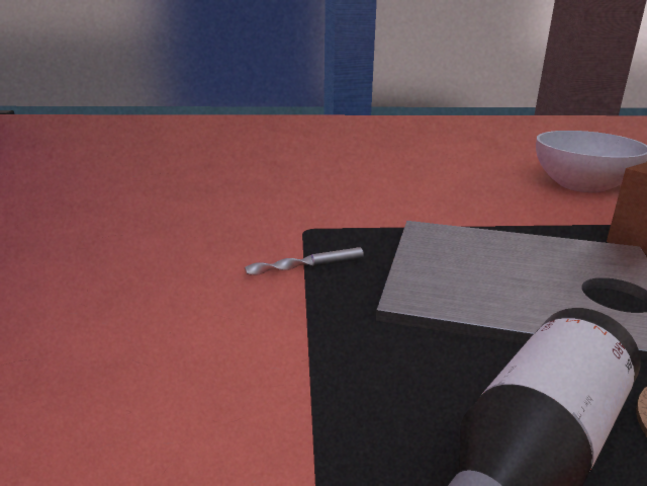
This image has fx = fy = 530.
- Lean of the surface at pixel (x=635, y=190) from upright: 0°
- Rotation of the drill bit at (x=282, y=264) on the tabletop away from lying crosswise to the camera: 20°
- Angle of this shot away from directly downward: 65°
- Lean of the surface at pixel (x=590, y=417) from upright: 41°
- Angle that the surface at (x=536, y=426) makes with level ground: 30°
